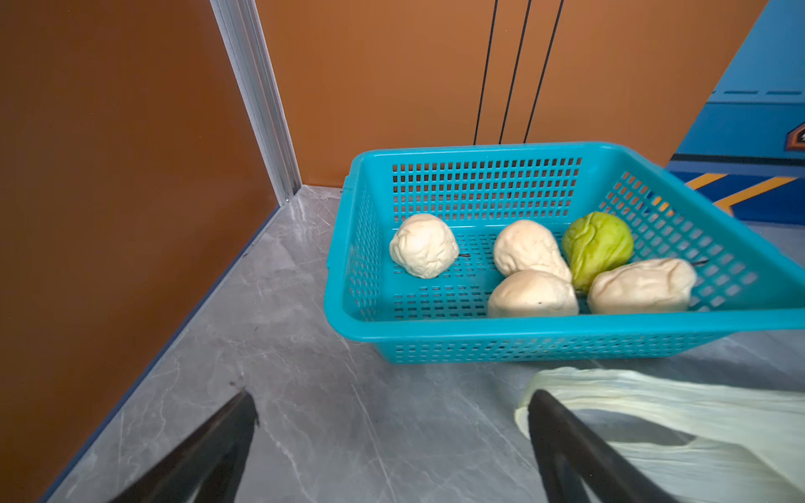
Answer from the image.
Query: What is the fingertip distance to the teal basket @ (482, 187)? I need it in centimetres. Digits only.
Result: 33.9
